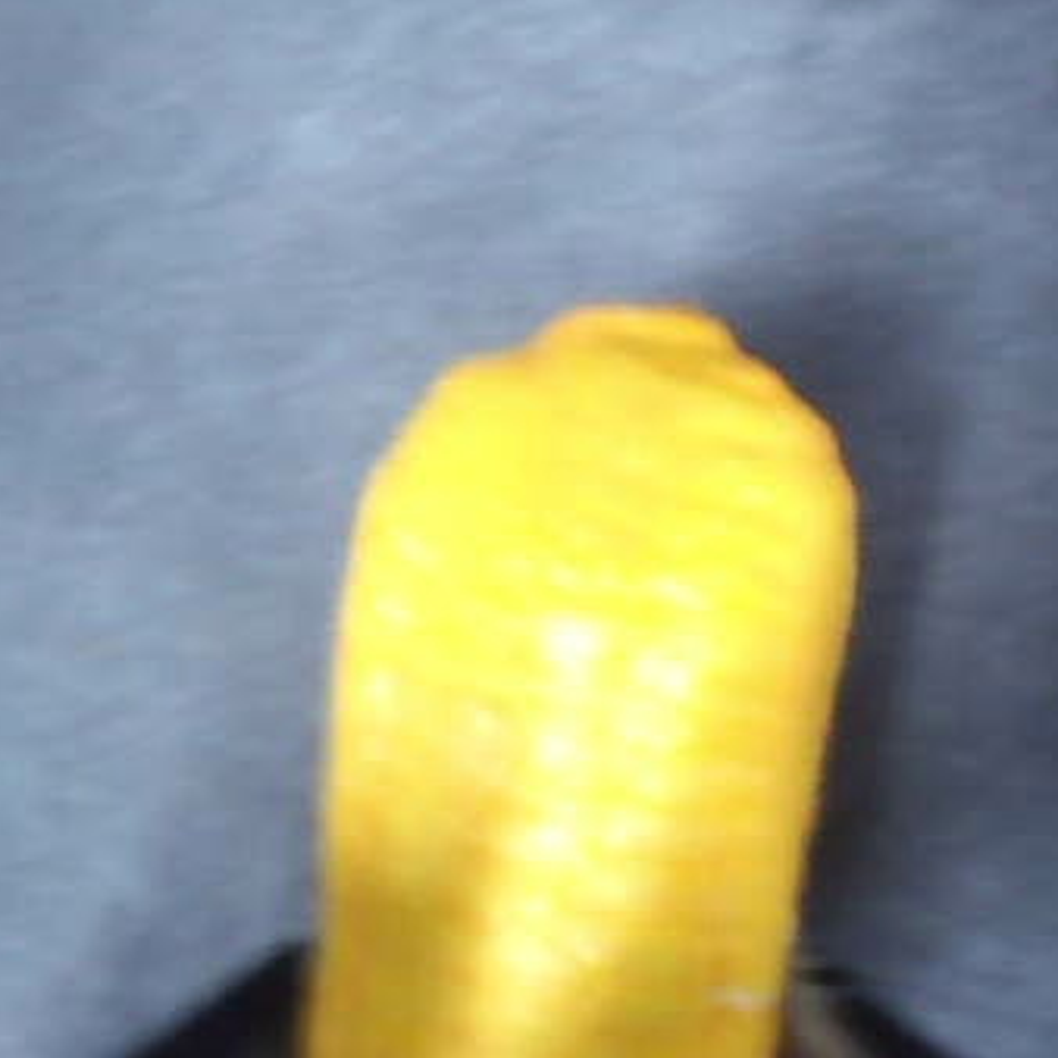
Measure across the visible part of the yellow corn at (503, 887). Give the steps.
Actual size: about 3.5 cm
Endpoints: (325, 867), (791, 921)
Size in pixels = sqrt((791 - 325)^2 + (921 - 867)^2) = 469 px
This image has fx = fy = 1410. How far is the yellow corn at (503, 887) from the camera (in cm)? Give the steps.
Distance = focal length * actual size / size in pixels = 1410 * 3.5 / 469 = 10.5 cm
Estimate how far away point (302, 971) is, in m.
0.120
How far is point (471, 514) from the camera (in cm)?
9.9
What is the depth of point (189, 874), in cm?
14.0
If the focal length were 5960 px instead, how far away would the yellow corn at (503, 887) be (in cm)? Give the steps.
Distance = focal length * actual size / size in pixels = 5960 * 3.5 / 469 = 44.5 cm
